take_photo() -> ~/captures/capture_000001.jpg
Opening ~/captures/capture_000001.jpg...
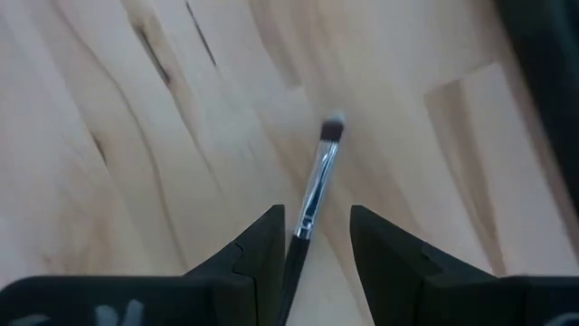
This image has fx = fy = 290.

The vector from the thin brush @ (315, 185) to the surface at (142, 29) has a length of 9.5 cm.
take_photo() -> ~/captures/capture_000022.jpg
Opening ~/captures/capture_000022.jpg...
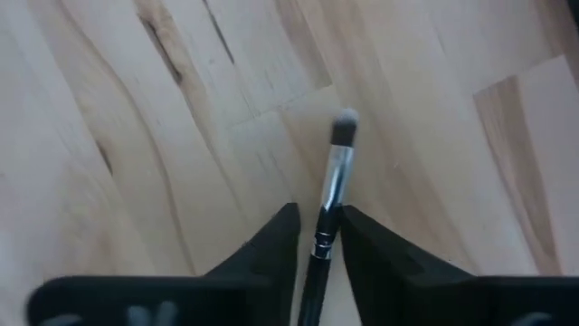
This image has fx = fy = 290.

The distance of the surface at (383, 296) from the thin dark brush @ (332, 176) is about 4.4 cm.
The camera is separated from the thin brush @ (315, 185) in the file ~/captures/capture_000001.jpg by 12.5 cm.
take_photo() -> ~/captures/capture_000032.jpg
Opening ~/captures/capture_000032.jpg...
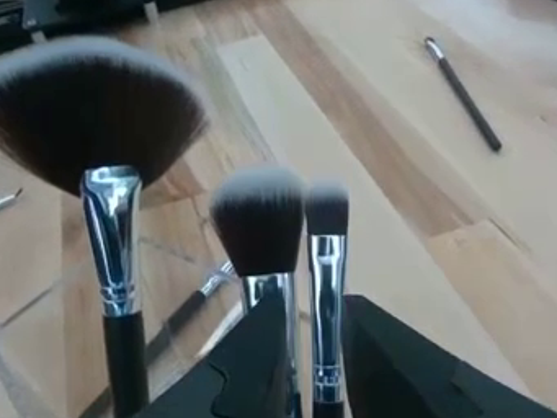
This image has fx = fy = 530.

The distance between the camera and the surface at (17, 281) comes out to 27.1 cm.
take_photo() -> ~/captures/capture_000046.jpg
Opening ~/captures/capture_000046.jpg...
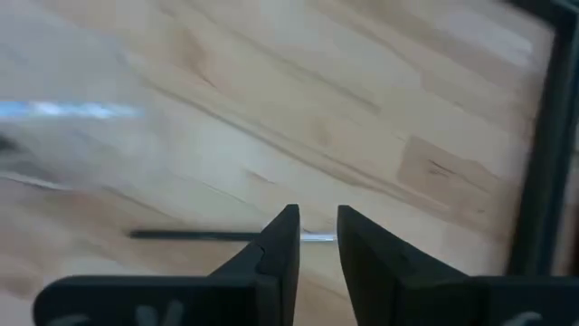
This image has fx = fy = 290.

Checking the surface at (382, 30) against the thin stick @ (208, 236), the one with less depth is the thin stick @ (208, 236).
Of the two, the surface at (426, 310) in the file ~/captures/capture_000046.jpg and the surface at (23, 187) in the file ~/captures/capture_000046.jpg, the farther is the surface at (23, 187) in the file ~/captures/capture_000046.jpg.
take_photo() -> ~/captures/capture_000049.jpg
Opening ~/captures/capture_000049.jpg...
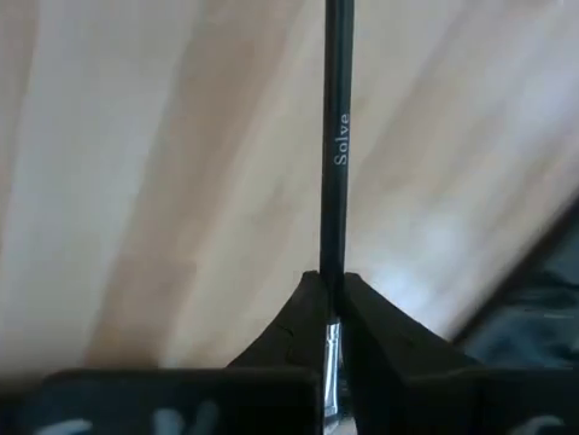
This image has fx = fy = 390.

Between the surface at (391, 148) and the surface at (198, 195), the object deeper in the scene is the surface at (391, 148).
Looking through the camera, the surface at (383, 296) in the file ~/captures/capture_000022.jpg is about 6.7 cm away.
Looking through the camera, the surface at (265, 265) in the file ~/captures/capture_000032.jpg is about 13.1 cm away.
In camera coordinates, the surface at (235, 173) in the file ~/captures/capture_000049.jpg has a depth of 17.9 cm.
